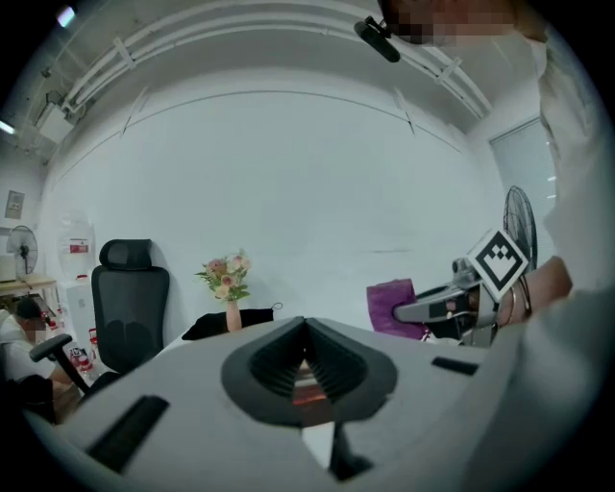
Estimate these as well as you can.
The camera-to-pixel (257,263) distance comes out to 642 millimeters.
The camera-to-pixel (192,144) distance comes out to 597 millimeters.
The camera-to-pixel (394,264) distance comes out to 756 millimeters.
